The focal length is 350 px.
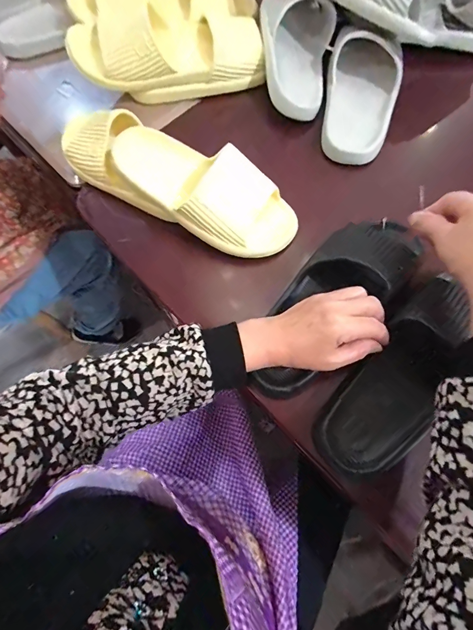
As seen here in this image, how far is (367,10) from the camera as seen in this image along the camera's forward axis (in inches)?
19.37

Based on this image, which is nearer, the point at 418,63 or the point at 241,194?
the point at 241,194

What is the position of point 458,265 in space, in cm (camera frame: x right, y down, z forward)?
(19.5, -4.3, 30.6)

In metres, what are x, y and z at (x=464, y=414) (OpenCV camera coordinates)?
(0.174, 0.076, 0.266)

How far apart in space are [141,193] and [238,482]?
0.463m

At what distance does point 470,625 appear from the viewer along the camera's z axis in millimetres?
191

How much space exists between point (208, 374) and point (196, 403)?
0.166 ft

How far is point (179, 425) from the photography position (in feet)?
1.953

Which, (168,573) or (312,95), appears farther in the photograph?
(312,95)

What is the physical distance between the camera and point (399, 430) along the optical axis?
13.86 inches

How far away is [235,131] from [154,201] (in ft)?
0.777

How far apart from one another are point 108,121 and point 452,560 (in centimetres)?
56.8

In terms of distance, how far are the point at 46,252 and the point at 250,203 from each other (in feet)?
1.724

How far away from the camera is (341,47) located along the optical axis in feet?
1.665

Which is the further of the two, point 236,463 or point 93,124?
point 236,463

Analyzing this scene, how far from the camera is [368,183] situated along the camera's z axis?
771mm

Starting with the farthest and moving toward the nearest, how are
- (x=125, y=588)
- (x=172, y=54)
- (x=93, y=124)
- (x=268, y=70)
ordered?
(x=172, y=54), (x=268, y=70), (x=93, y=124), (x=125, y=588)

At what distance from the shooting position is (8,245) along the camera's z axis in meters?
0.749

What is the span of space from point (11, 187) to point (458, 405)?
0.998 metres

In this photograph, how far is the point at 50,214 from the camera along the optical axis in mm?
884

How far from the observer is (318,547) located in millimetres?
589

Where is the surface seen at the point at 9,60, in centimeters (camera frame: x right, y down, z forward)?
(-39.9, -44.8, 61.2)

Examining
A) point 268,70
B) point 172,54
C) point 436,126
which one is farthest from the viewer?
point 436,126
